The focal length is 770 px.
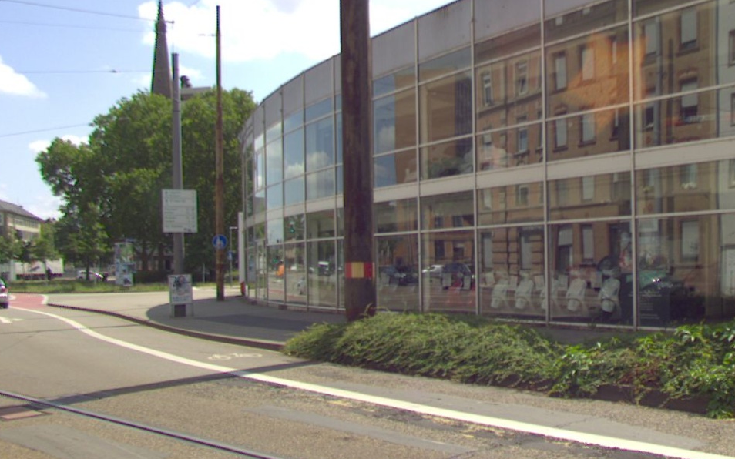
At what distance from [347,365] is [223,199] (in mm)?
65985

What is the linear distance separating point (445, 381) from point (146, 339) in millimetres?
10308

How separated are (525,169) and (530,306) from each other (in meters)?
2.97

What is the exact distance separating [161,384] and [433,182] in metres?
11.6

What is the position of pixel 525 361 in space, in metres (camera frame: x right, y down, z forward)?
(1.92, 1.55, 9.10)

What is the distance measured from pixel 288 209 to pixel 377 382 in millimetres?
15406

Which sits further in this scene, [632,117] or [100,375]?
[632,117]

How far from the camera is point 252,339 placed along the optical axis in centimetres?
1599

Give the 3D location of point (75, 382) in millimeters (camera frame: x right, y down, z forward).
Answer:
(-3798, 1958, 10478)

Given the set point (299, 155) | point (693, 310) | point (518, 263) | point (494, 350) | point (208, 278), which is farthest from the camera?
point (208, 278)

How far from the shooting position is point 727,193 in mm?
13046

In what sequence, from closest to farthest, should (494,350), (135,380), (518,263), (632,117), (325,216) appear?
(494,350) → (135,380) → (632,117) → (325,216) → (518,263)

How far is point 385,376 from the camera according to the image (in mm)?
10628

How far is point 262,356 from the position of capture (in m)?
13.6

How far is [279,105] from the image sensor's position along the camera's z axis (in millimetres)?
25572

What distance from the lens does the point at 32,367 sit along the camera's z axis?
12296 millimetres

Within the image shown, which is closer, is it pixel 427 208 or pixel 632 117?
pixel 632 117

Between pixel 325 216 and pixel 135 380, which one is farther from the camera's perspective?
pixel 325 216

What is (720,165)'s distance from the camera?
12.8 m

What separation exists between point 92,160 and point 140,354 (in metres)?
70.9

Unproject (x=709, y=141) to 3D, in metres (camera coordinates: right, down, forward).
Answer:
(5.62, -1.42, 12.16)

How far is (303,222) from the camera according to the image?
25.7 meters

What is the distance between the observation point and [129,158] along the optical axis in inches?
3192
